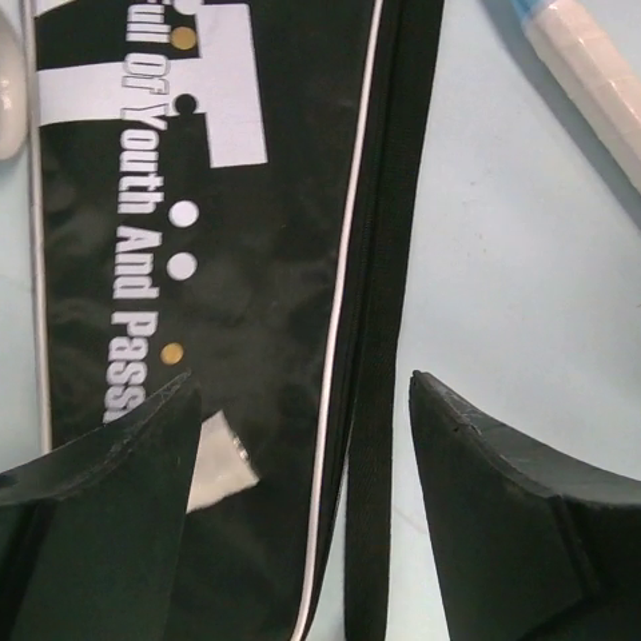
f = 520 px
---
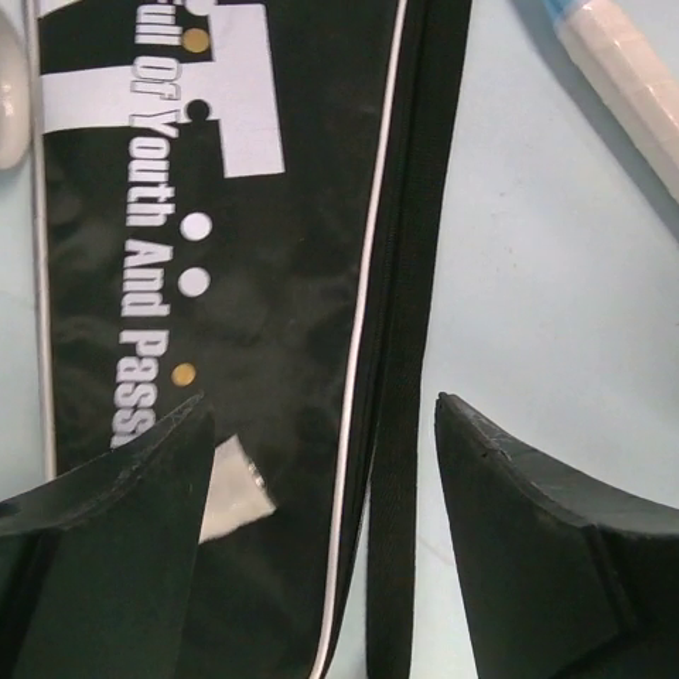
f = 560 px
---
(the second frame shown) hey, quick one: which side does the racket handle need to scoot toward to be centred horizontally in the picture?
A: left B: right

A: left

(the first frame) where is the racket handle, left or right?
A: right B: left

A: right

